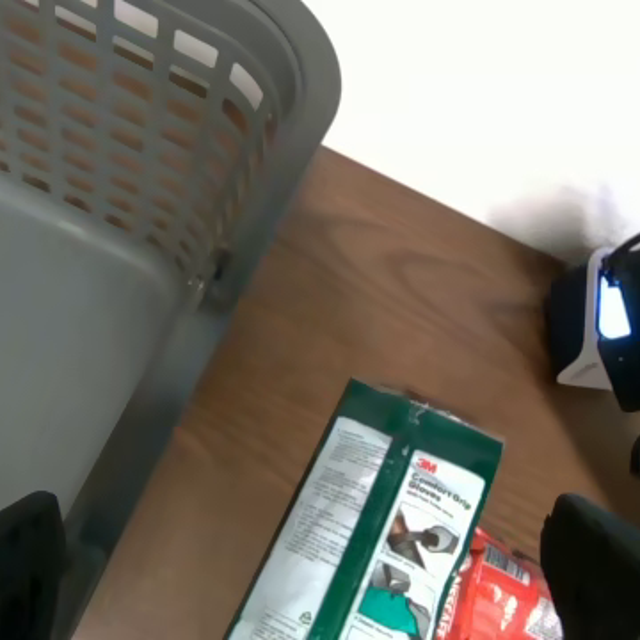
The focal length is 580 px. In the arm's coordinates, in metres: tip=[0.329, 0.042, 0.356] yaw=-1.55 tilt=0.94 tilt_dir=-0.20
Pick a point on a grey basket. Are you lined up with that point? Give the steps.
Grey basket: at (16, 162)
Spot straight below the gripper: (144, 582)
Gap right in the image ≈ -0.134 m
Gap up in the image ≈ 0.286 m
Image right, in the arm's axes = (cos(yaw), sin(yaw)) = (cos(-1.55), sin(-1.55)) = (0.021, -1.000)
Image up, in the arm's axes = (-sin(yaw), cos(yaw)) = (1.000, 0.021)
Move = gap right × image right + gap up × image up = -0.134 × (0.021, -1.000) + 0.286 × (1.000, 0.021) = (0.283, 0.140) m
New position = tip + move = (0.329, 0.042) + (0.283, 0.140) = (0.612, 0.182) m
Distance to move = √(0.283² + 0.140²) = 0.316 m
Lined up (within 0.02 m)? 0.316 ≥ 0.02, so no
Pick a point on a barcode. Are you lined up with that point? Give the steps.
Barcode: at (498, 560)
Spot straight below the gripper: (144, 582)
Gap right in the image ≈ 0.269 m
Gap up in the image ≈ 0.019 m
Image right, in the arm's axes = (cos(yaw), sin(yaw)) = (cos(-1.55), sin(-1.55)) = (0.021, -1.000)
Image up, in the arm's axes = (-sin(yaw), cos(yaw)) = (1.000, 0.021)
Move = gap right × image right + gap up × image up = 0.269 × (0.021, -1.000) + 0.019 × (1.000, 0.021) = (0.025, -0.269) m
New position = tip + move = (0.329, 0.042) + (0.025, -0.269) = (0.354, -0.227) m
Distance to move = √(0.025² + (-0.269)²) = 0.270 m
Lined up (within 0.02 m)? 0.270 ≥ 0.02, so no
